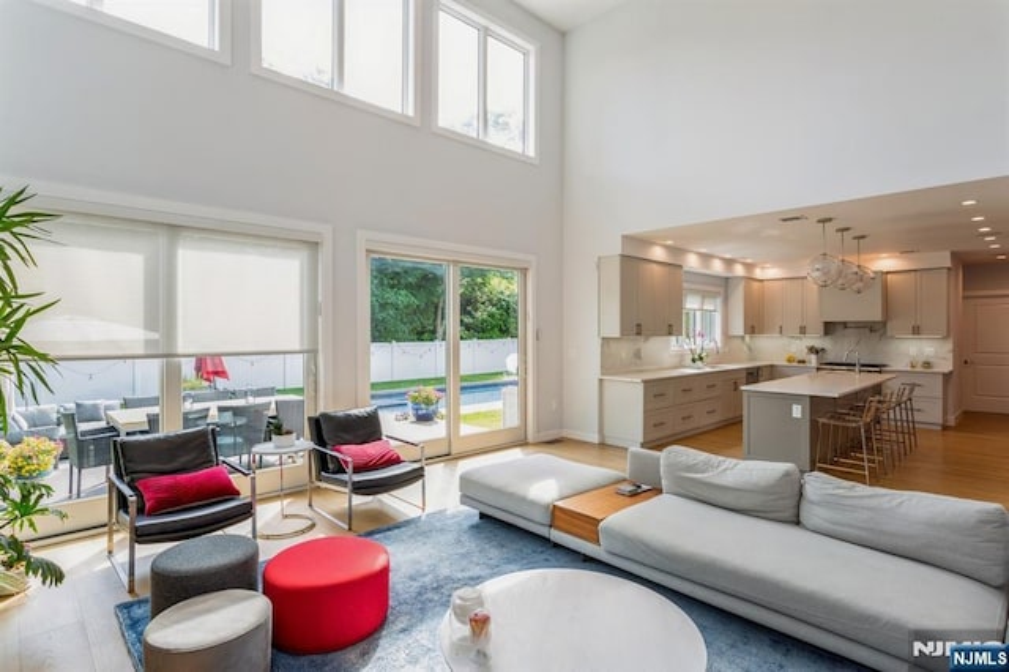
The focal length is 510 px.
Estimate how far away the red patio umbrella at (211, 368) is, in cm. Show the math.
Edges: (194, 370), (227, 370)
Actual span ≈ 27.8 cm
Span in the image = 227 − 194 = 33 px
Depth = focal length × actual span ÷ span in the image = 510 × 27.8 ÷ 33 = 429.6 cm
